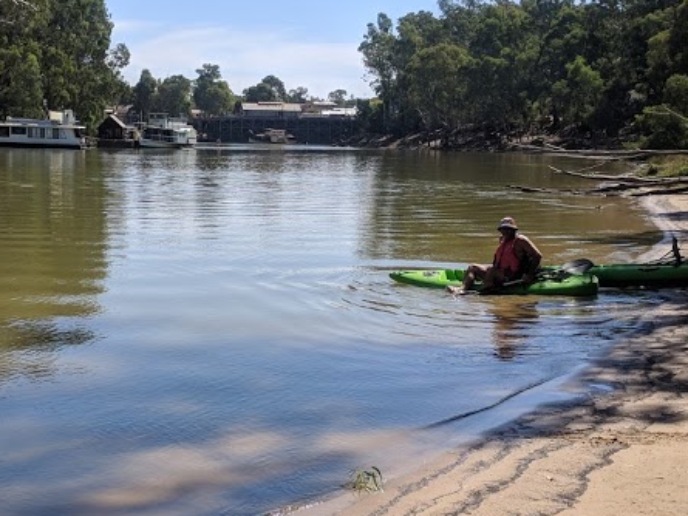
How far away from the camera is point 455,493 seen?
611 centimetres

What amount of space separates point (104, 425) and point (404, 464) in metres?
2.29

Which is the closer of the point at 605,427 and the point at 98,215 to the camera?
the point at 605,427

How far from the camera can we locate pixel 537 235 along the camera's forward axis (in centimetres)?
2503

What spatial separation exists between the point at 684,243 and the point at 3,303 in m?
15.3

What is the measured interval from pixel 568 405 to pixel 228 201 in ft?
83.6

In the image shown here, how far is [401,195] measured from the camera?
39140mm

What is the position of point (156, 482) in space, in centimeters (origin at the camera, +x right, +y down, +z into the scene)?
(-119, 143, 629)

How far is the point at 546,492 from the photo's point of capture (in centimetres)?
604

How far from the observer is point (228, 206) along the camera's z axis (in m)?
31.1

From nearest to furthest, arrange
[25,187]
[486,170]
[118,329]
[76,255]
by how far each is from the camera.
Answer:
[118,329], [76,255], [25,187], [486,170]

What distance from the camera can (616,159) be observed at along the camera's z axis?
232 feet

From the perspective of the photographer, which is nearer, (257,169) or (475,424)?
(475,424)

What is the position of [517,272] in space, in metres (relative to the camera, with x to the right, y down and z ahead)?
(2.41, 0.21, 14.76)

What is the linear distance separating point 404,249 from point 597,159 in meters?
58.4

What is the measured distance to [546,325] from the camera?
42.2 feet

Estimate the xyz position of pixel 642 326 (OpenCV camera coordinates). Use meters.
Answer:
(3.53, 0.83, 12.70)

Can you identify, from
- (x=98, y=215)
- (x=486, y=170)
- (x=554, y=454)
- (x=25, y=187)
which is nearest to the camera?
(x=554, y=454)

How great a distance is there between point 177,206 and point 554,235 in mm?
11527

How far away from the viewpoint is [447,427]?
7888 millimetres

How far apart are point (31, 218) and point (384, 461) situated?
19.4m

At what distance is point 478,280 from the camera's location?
1484cm

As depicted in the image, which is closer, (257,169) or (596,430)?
(596,430)
